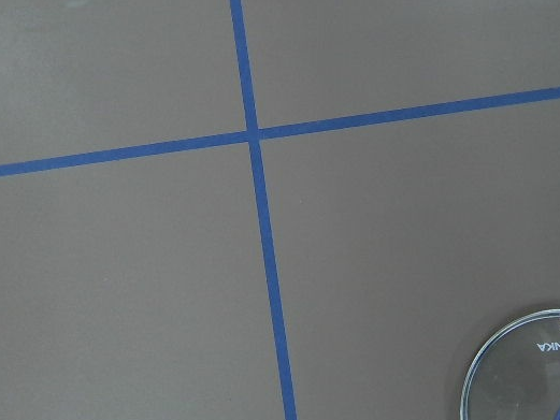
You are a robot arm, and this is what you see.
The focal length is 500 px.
Query: Between point <392, 268> and point <214, 350>, what's the distance (inches)? Round it.
Result: About 7 inches.
Query: Report the depth value at point <267, 28>. I need it in inches. Round it.
Result: About 18 inches.
Query: Estimate the camera's range to point <508, 274>. I need it in inches. Round it.
Result: About 17 inches.
Query: How far into the scene is point <214, 350>, counting from the camera (inches)? Round it.
Result: About 17 inches.
